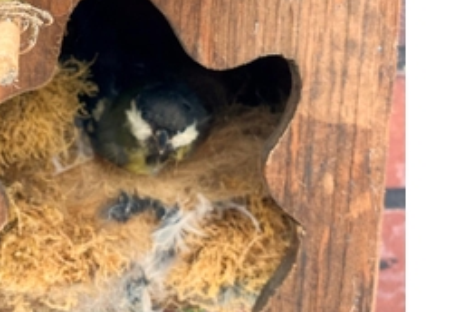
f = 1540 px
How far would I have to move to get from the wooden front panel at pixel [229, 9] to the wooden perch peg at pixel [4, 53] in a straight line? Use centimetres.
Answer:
9.9cm.
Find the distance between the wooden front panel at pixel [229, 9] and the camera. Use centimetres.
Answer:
54.1cm.
